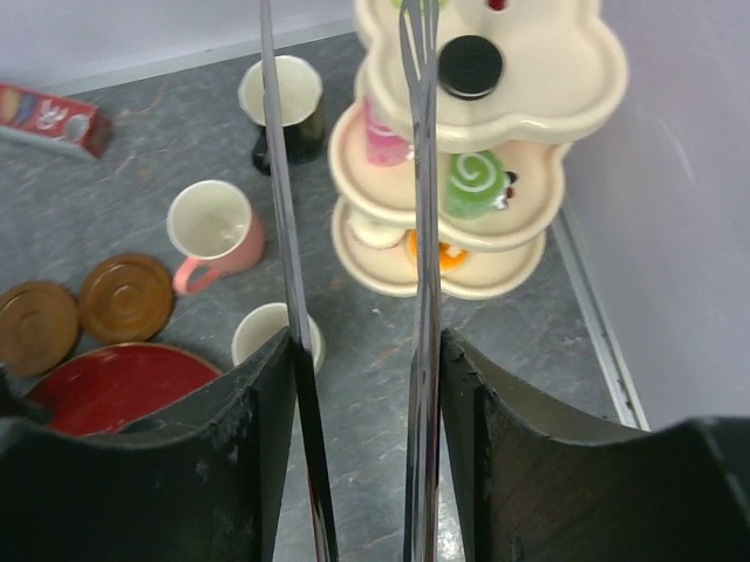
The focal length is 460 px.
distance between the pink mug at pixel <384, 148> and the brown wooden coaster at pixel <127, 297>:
351 mm
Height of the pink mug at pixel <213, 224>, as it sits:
103 mm
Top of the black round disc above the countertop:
261 mm
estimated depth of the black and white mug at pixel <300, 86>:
489 mm
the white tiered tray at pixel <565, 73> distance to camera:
317 mm
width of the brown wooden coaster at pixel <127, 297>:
110 mm
